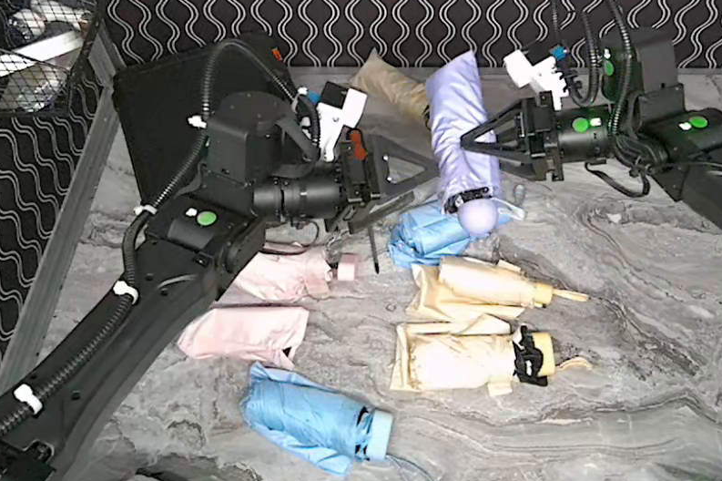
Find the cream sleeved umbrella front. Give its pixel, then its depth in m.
(462, 288), 0.919 m
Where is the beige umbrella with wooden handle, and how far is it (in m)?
(432, 356), 0.858 m
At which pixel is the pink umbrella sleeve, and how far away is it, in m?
(262, 334), 0.874 m
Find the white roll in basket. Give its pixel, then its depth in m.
(45, 31), 0.874 m
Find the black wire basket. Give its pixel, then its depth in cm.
(7, 23), 85.7 cm
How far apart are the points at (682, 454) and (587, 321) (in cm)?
19.3
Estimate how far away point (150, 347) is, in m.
0.50
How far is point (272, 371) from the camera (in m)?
0.87
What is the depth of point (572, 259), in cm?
99.7
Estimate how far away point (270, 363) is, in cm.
87.3
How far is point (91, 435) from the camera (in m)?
0.46
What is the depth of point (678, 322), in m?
0.93
